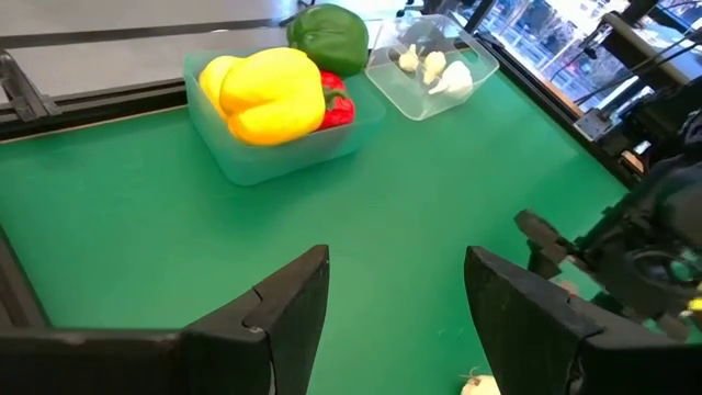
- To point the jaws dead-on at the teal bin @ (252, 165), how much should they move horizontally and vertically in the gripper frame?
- 0.104 m left / 0.025 m down.
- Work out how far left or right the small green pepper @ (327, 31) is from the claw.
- 0.039 m left.
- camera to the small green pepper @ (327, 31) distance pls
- 0.358 m.
